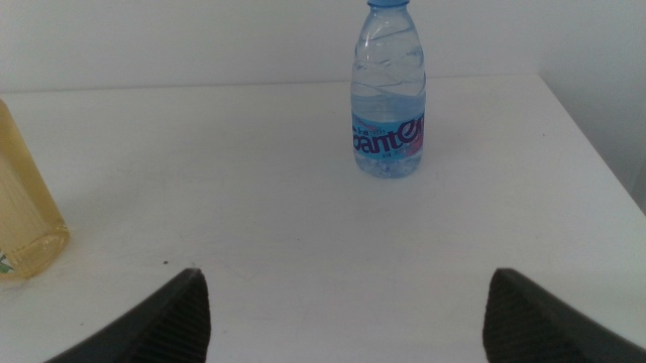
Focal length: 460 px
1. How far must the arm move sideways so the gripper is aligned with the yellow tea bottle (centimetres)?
Left 22.5cm.
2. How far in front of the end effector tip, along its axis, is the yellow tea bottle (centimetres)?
Roughly 20.9cm.
